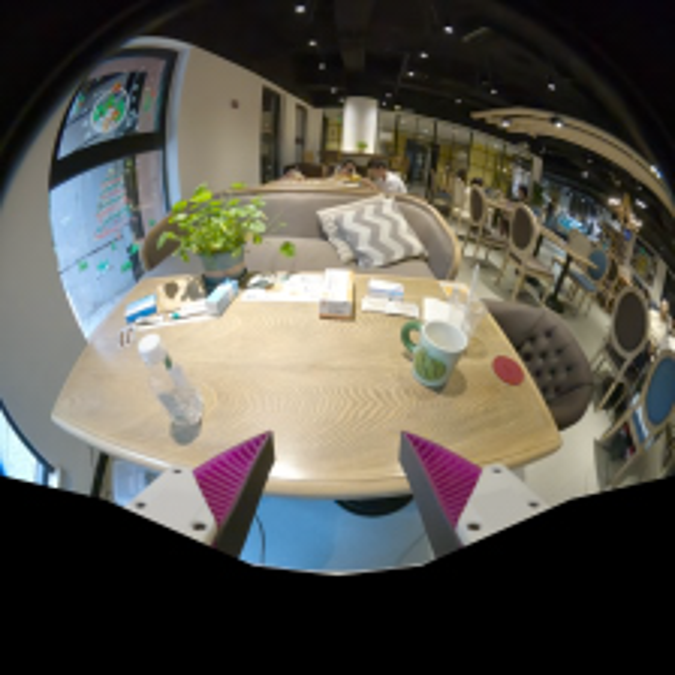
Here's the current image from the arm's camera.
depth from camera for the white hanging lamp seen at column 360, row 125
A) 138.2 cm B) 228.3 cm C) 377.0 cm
C

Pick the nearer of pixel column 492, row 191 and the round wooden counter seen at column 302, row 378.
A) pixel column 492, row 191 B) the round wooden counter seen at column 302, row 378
B

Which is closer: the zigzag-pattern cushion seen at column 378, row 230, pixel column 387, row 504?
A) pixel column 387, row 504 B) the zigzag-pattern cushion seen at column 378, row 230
A

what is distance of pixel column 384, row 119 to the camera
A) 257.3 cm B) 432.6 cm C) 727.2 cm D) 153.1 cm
B

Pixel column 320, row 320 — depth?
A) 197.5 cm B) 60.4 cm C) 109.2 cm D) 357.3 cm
B

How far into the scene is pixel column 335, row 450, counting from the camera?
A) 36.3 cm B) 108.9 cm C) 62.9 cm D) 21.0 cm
A

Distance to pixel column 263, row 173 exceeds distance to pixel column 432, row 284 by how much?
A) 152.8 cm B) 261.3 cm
B

